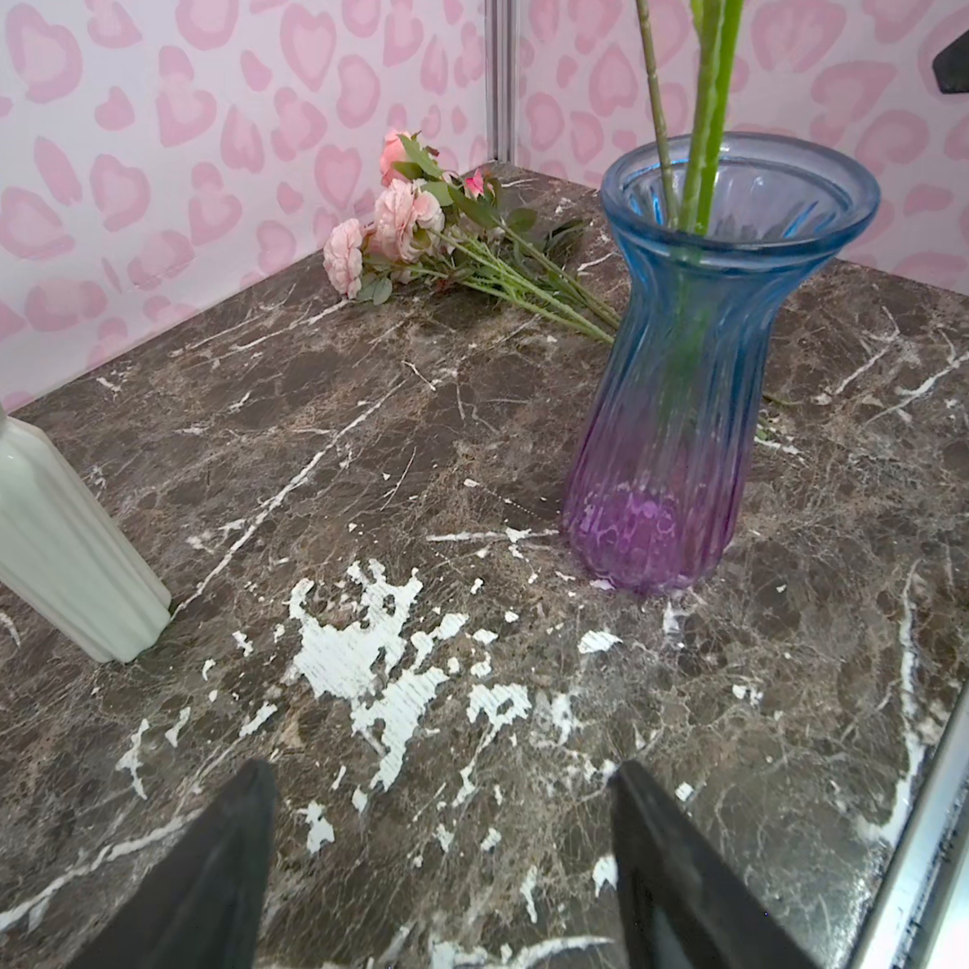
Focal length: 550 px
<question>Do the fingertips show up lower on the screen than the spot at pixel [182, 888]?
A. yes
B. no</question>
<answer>B.</answer>
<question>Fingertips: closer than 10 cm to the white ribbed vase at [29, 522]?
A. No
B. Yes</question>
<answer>A.</answer>
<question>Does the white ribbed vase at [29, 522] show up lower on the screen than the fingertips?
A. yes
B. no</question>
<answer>B.</answer>
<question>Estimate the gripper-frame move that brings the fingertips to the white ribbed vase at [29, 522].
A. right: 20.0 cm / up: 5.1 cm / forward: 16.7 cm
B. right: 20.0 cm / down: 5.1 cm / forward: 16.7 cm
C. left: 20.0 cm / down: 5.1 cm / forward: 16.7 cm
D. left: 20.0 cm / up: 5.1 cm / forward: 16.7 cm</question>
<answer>C.</answer>
